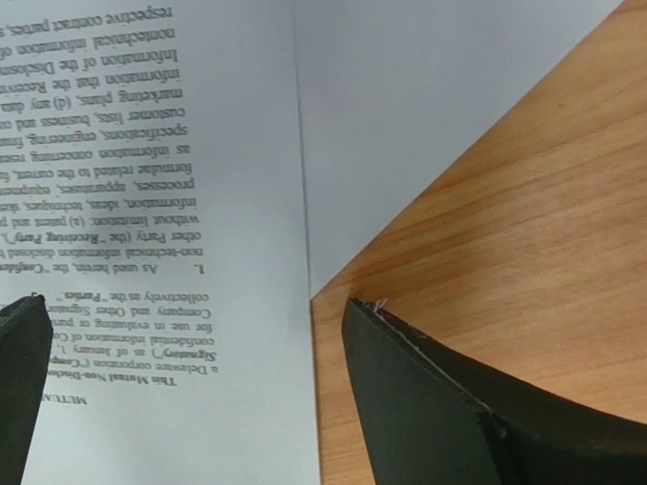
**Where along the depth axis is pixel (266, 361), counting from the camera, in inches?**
6.5 in

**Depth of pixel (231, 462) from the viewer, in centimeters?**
18.1 cm

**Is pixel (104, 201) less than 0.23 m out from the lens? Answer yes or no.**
yes

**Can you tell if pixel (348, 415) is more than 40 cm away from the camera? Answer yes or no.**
no

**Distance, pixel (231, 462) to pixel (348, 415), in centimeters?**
4.0 cm

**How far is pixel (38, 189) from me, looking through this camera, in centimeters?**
14.8 cm

